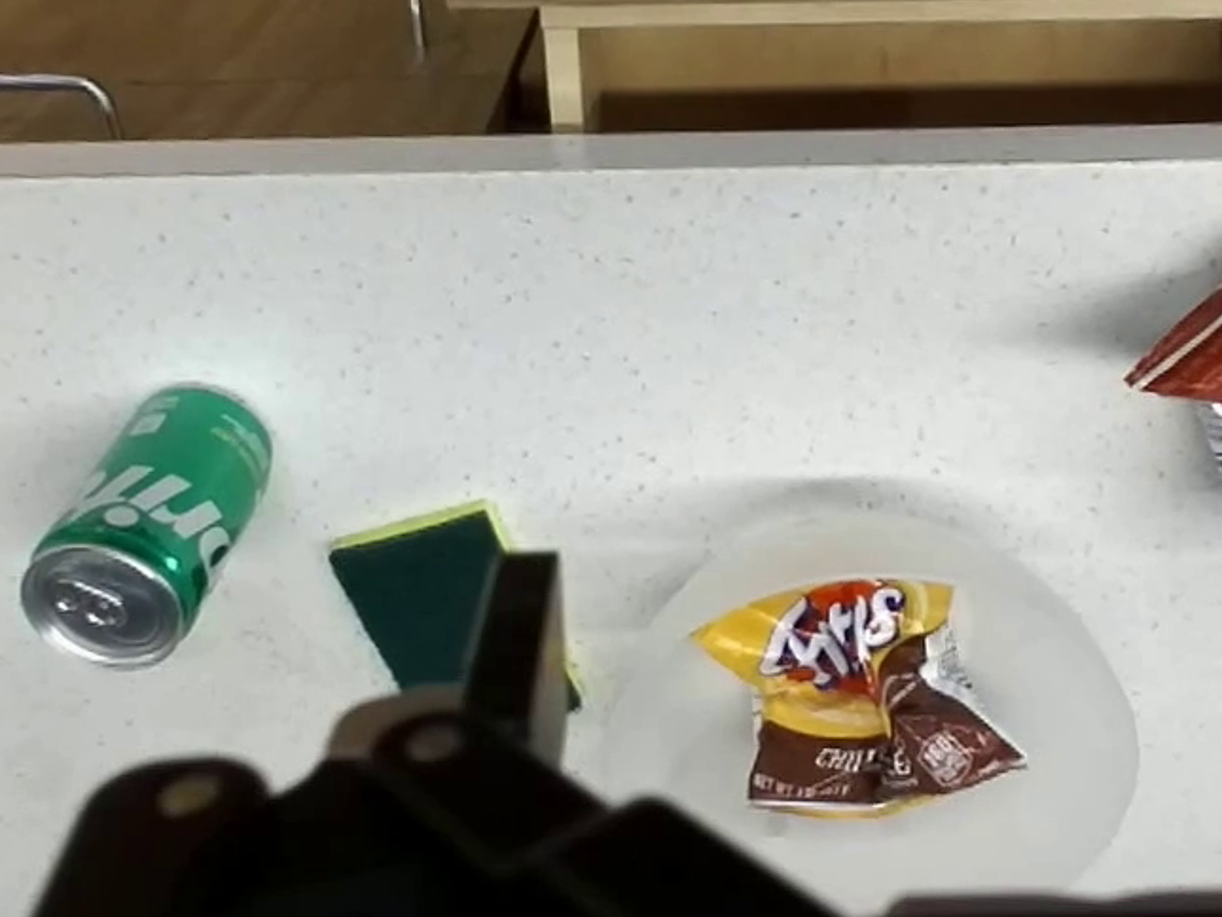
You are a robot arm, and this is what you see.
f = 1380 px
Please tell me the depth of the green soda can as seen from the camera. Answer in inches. 17.9 inches
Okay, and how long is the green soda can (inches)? 4.3 inches
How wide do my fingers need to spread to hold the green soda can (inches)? 2.0 inches
